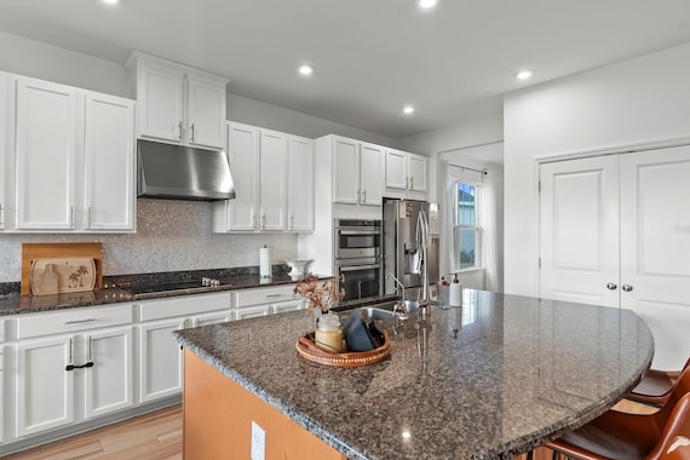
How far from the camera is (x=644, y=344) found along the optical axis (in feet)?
4.97

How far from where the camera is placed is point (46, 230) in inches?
95.7

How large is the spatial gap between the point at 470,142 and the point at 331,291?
12.8 feet

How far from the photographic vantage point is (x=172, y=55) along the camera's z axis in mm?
2863

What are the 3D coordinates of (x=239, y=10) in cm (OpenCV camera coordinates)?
(-68, -140, 233)

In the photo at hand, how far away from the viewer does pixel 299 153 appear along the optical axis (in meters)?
3.89

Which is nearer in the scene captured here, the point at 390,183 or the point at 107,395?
the point at 107,395

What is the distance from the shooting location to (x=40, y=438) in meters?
2.24

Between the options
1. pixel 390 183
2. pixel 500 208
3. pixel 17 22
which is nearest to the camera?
pixel 17 22

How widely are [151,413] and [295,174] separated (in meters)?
2.44

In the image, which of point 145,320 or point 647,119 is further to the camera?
point 647,119

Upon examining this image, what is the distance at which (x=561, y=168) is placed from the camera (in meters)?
3.49

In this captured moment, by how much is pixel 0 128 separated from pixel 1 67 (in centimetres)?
63

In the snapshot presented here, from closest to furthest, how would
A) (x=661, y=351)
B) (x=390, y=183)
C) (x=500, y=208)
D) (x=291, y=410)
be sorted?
1. (x=291, y=410)
2. (x=661, y=351)
3. (x=390, y=183)
4. (x=500, y=208)

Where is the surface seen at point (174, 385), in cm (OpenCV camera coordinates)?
(-129, 118, 274)

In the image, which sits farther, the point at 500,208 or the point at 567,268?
the point at 500,208

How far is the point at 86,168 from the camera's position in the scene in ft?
8.53

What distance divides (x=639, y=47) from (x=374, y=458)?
3634 mm

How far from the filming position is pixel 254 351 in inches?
52.3

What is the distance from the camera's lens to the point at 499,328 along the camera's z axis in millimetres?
1699

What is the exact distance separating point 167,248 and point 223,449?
2358mm

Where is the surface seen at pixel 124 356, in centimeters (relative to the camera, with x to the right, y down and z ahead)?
(-152, 87, 248)

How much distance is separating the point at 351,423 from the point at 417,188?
4.25m
